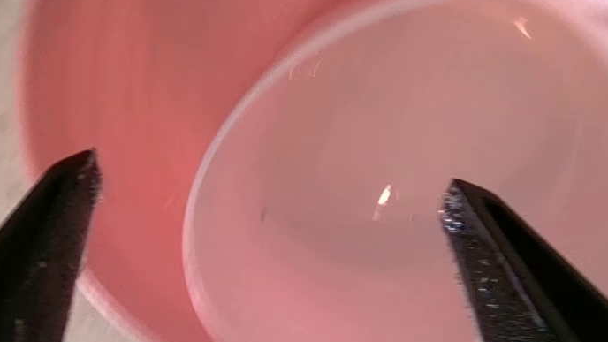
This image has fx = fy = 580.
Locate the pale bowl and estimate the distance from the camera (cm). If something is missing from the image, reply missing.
(358, 141), 19 cm

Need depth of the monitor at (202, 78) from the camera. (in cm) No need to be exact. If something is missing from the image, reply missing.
missing

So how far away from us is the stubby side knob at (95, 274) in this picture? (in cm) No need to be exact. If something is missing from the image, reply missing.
missing

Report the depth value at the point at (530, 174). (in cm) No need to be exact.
about 19 cm

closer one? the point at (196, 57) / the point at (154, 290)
the point at (196, 57)

